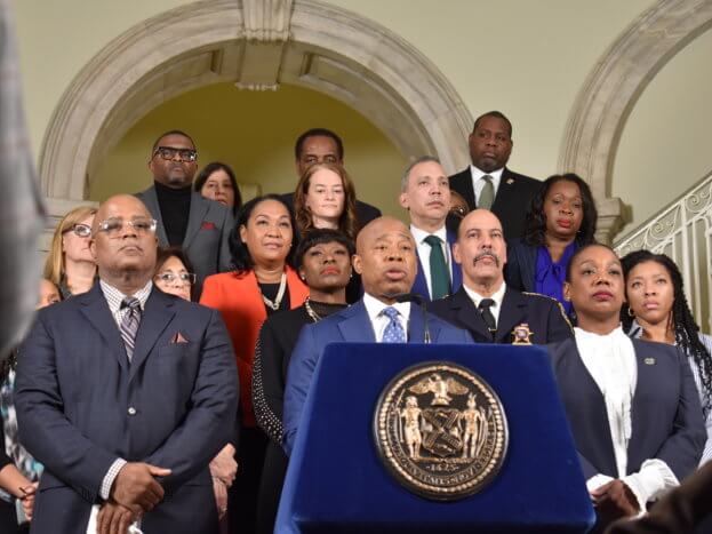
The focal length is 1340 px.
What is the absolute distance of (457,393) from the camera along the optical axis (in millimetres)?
2777

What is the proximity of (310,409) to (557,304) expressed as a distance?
2.32 m

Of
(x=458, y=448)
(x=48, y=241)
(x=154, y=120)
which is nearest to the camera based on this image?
(x=458, y=448)

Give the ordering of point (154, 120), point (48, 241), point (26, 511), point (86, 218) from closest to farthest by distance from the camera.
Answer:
point (26, 511) < point (86, 218) < point (48, 241) < point (154, 120)

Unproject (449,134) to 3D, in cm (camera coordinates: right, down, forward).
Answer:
(69, -97, 984)

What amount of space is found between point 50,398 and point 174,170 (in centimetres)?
244

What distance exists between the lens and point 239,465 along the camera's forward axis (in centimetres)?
475

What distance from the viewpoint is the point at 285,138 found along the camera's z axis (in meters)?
13.7

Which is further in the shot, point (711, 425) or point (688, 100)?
point (688, 100)

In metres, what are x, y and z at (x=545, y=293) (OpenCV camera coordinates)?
(0.79, 0.11, 5.59)

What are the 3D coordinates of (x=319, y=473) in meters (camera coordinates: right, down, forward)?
(-0.07, 0.42, 2.69)

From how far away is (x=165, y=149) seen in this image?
20.7 ft

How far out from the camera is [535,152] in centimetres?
977

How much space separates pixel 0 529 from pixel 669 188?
6969 mm

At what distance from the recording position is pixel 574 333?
4.77 m

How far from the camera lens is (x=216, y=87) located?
44.5ft

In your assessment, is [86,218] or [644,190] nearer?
[86,218]

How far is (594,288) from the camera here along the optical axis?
4.79m

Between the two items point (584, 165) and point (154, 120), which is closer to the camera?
point (584, 165)

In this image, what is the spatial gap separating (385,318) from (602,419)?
2.57 ft

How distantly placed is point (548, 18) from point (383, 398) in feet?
25.3

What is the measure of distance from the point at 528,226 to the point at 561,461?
3288 millimetres

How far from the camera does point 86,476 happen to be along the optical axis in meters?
3.72
